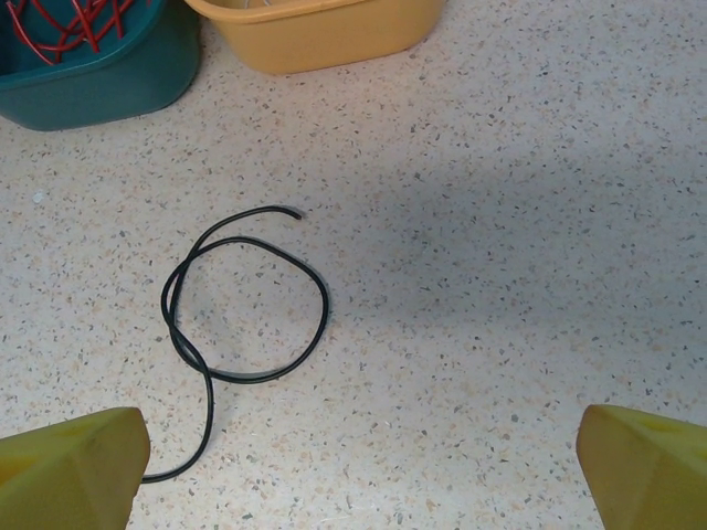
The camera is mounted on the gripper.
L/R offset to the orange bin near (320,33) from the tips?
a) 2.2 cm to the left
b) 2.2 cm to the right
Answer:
a
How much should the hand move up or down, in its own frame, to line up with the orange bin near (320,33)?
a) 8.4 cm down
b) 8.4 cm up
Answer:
b
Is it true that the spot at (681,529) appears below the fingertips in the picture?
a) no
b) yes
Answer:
b
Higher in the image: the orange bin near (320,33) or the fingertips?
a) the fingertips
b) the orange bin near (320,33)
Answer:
b
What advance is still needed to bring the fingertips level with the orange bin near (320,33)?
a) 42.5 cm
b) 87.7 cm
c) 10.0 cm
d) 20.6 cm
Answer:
d
